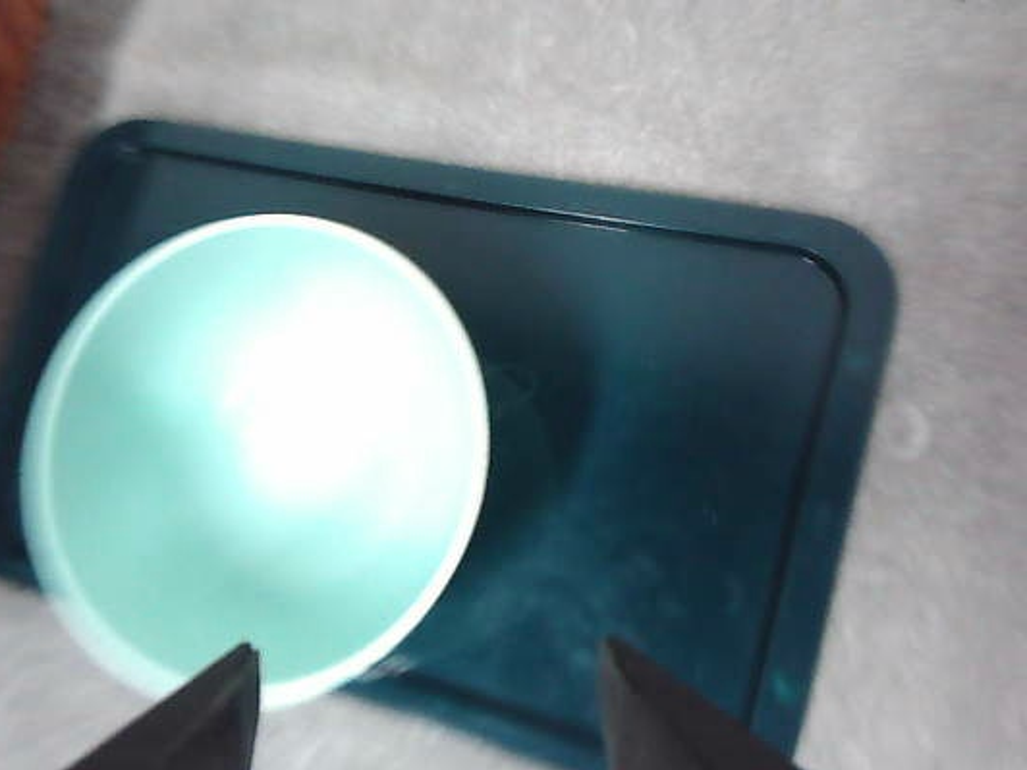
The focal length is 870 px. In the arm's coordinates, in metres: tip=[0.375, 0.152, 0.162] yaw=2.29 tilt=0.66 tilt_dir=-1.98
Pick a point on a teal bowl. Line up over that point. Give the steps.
Teal bowl: at (257, 442)
Where the gripper would land: (568, 663)
Error right in the image ≈ -0.093 m
Error up in the image ≈ 0.065 m
Image right, in the arm's axes = (cos(yaw), sin(yaw)) = (cos(2.29), sin(2.29)) = (-0.659, 0.752)
Image up, in the arm's axes = (-sin(yaw), cos(yaw)) = (-0.752, -0.659)
Move = error right · image right + error up · image up = -0.093 · (-0.659, 0.752) + 0.065 · (-0.752, -0.659) = (0.012, -0.113) m
Target = tip + move = (0.375, 0.152) + (0.012, -0.113) = (0.387, 0.039) m
Length of the move = √(0.012² + (-0.113)²) = 0.114 m
Already lined up (within 0.02 m)? 0.114 ≥ 0.02, so no
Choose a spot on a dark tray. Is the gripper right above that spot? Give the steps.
Dark tray: at (682, 352)
Where the gripper would land: (568, 663)
Error right in the image ≈ 0.035 m
Error up in the image ≈ 0.085 m
Image right, in the arm's axes = (cos(yaw), sin(yaw)) = (cos(2.29), sin(2.29)) = (-0.659, 0.752)
Image up, in the arm's axes = (-sin(yaw), cos(yaw)) = (-0.752, -0.659)
Move = error right · image right + error up · image up = 0.035 · (-0.659, 0.752) + 0.085 · (-0.752, -0.659) = (-0.087, -0.030) m
Target = tip + move = (0.375, 0.152) + (-0.087, -0.030) = (0.288, 0.122) m
Length of the move = √((-0.087)² + (-0.030)²) = 0.092 m
Lined up (within 0.02 m)? 0.092 ≥ 0.02, so no
